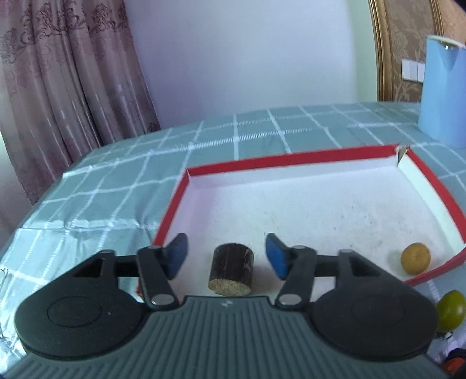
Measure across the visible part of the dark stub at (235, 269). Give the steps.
True span ~ 3.0 cm
Endpoints: (210, 267), (252, 271)
Apparent span = sqrt((252 - 210)**2 + (271 - 267)**2) = 42 px
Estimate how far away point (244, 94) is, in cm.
102.8
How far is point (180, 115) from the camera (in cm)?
119.7
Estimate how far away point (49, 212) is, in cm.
33.6
